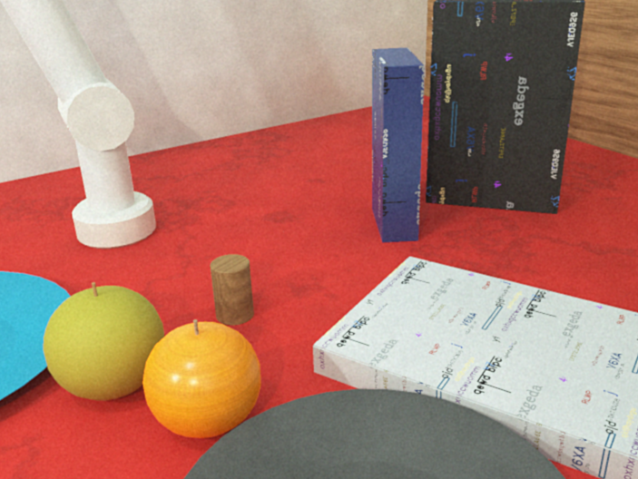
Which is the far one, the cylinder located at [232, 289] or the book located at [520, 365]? the cylinder
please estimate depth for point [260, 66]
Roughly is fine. 1045 mm
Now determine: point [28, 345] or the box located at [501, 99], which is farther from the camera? the box located at [501, 99]
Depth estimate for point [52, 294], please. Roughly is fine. 597 mm
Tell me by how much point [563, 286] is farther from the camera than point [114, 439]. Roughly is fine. 161 mm
